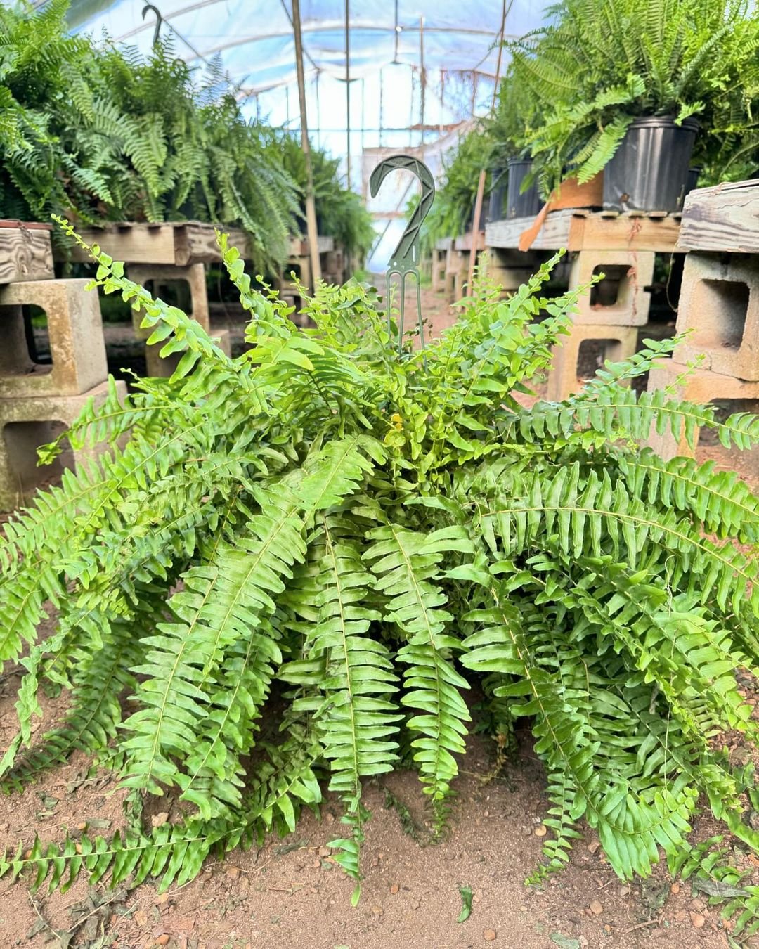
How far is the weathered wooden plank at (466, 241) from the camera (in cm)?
705.5
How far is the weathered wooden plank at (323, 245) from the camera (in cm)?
588.1
